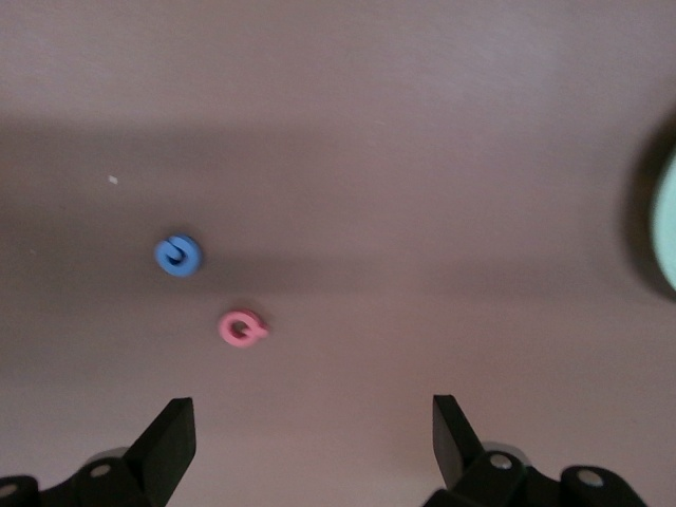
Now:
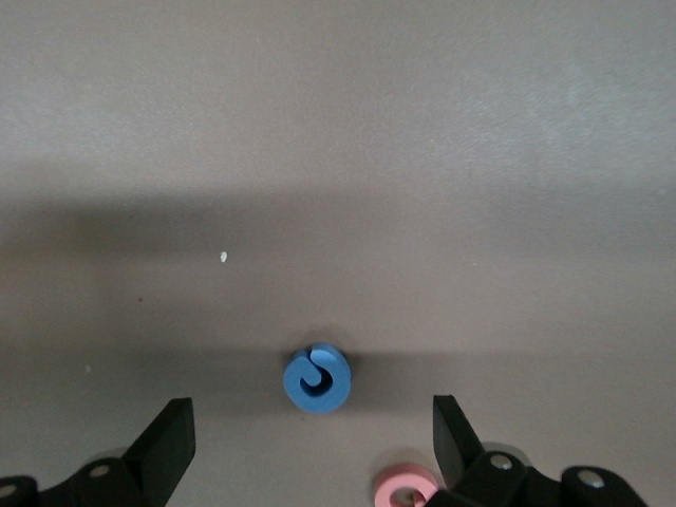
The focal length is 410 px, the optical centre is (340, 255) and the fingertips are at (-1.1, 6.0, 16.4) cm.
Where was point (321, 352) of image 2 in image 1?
[178, 239]
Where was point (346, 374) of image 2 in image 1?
[197, 252]
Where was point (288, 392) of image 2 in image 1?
[158, 262]
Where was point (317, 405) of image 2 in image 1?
[178, 270]
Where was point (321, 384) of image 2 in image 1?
[181, 259]
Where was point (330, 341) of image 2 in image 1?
[186, 233]
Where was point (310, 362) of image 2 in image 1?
[171, 245]
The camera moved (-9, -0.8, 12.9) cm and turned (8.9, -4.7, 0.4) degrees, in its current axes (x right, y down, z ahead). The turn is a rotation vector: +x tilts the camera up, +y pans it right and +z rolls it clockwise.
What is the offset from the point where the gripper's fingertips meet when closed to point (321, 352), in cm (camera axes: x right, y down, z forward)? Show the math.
Same point in image 1: (178, 239)
Lens distortion: small
Corrected for the turn = (178, 239) rotated by (-8.9, 4.7, -0.4) degrees = (215, 303)
Parallax in x = 215 - 321 = -106 px
Pixels from centre = 215 - 340 = -125 px
Depth = (focal length * move right - pixels from centre * move ahead) / parallax = (410 * (-9) - (-125) * 12.9) / (-106) = (-3690 - (-1612.5)) / (-106) = -2077.5 / (-106) = 19.6 cm
Right of the camera = (x - centre x) * depth / focal length = (321 - 340) * 19.6 / 410 = -0.9 cm
Down from the camera = (y - centre y) * depth / focal length = (352 - 255) * 19.6 / 410 = 4.6 cm
Offset = (right, down, depth) - fingertips = (-0.9, 4.6, 19.6) - (-1.1, 6.0, 16.4) = (0.2, -1.4, 3.2) cm
Would the fingertips close on that exact spot? no
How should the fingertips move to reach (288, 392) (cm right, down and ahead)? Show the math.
Same point in image 1: (158, 262)
Lens distortion: small
Corrected for the turn = (158, 262) rotated by (-8.9, 4.7, -0.4) degrees = (195, 326)
Parallax in x = 195 - 288 = -93 px
Pixels from centre = 195 - 340 = -145 px
Depth = (focal length * move right - pixels from centre * move ahead) / parallax = (410 * (-9) - (-145) * 12.9) / (-93) = (-3690 - (-1870.5)) / (-93) = -1819.5 / (-93) = 19.6 cm
Right of the camera = (x - centre x) * depth / focal length = (288 - 340) * 19.6 / 410 = -2.5 cm
Down from the camera = (y - centre y) * depth / focal length = (392 - 255) * 19.6 / 410 = 6.5 cm
Offset = (right, down, depth) - fingertips = (-2.5, 6.5, 19.6) - (-1.1, 6.0, 16.4) = (-1.4, 0.5, 3.2) cm
Would the fingertips close on that exact spot? no
